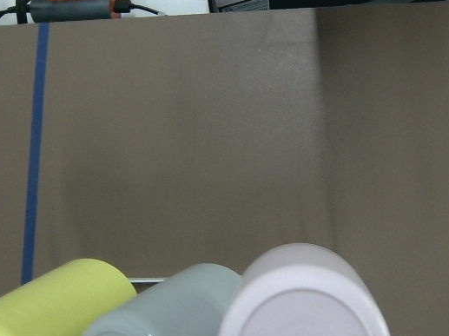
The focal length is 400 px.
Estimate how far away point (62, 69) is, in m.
0.367
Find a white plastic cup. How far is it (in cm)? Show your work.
Position in the image: (305, 317)
Opposite edges: (228, 309), (379, 309)
Size in the image = 379 − 228 = 151 px
Physical size ≈ 5.3 cm
Depth = focal length × physical size ÷ size in the image = 400 × 5.3 ÷ 151 = 14.0 cm
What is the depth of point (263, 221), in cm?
33.8
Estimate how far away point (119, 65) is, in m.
0.365
